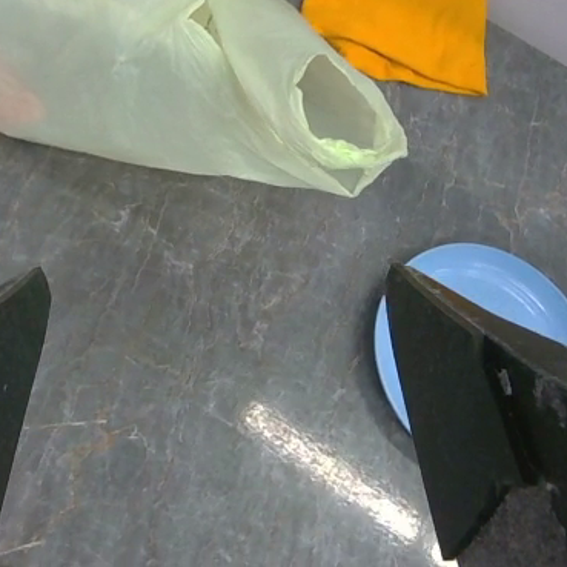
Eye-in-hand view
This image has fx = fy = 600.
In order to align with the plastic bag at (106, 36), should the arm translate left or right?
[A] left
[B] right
A
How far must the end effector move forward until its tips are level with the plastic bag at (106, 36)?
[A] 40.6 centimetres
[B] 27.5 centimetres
B
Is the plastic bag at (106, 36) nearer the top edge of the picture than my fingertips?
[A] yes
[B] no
A
